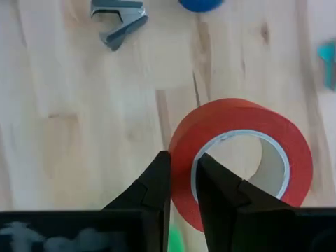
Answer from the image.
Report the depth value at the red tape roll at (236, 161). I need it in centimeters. Estimated at 25.9 cm.
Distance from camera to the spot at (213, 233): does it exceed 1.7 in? Yes.
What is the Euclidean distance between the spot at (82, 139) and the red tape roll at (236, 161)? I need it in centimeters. About 17.4 cm, straight-line.
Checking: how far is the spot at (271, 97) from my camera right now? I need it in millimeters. Roughly 253 mm.
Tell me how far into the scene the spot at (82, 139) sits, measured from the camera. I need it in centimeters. Looks like 25.3 cm.
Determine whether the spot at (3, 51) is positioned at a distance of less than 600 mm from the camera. Yes.
